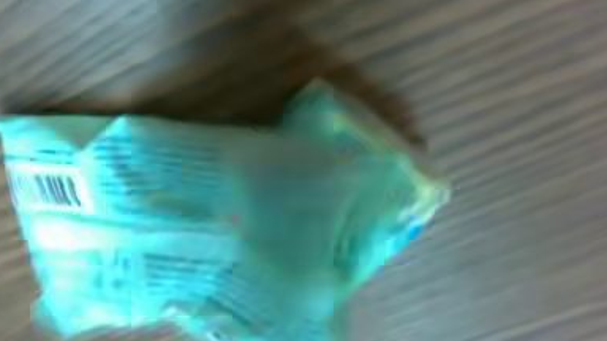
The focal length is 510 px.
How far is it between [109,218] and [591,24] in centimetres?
15.1

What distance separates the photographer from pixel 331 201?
149 millimetres

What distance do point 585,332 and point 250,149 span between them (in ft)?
0.547

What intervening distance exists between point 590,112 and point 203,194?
12.6cm

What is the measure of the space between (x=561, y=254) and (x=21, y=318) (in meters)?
0.213

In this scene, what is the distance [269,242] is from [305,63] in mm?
56

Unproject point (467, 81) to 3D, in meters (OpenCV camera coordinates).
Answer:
(0.049, -0.027, 0.168)

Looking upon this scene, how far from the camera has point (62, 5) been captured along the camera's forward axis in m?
0.144

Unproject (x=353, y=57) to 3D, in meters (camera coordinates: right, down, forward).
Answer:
(0.014, -0.034, 0.161)

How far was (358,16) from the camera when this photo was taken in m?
0.155

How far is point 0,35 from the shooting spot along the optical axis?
0.145 metres

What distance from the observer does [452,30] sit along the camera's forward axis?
0.526 feet

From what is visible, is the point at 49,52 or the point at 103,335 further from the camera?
the point at 103,335

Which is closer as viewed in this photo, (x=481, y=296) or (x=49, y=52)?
(x=49, y=52)

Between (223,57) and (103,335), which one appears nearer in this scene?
(223,57)

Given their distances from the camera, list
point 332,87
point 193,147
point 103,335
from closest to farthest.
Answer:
point 193,147 → point 332,87 → point 103,335

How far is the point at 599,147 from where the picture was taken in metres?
0.184

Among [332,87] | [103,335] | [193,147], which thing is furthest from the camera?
[103,335]

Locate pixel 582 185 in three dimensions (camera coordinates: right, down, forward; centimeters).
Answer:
(9.4, 0.6, 19.0)

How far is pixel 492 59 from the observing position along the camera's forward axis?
166 mm

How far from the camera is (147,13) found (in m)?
0.148

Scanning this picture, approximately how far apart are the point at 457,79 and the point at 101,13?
11.0 cm

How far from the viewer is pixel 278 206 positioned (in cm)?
14.5
